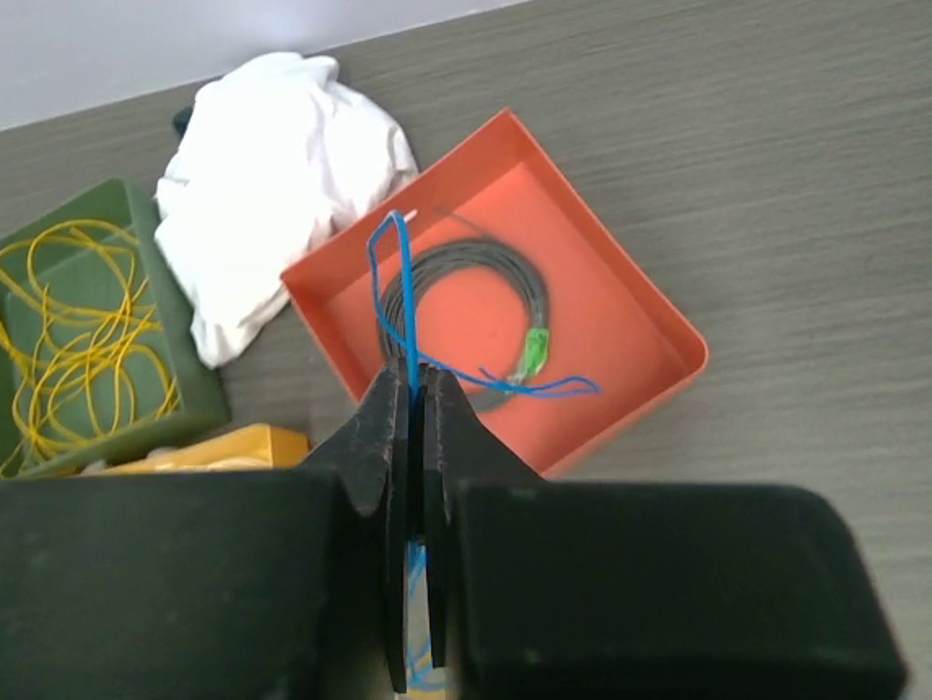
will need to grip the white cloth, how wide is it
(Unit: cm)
About 18.4 centimeters across.
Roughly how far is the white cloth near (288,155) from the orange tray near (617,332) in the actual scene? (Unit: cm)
That's roughly 24.9 centimeters.
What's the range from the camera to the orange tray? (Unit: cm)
Roughly 40.8 centimeters from the viewpoint.
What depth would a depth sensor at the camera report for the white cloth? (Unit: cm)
Depth: 43.4 centimeters.
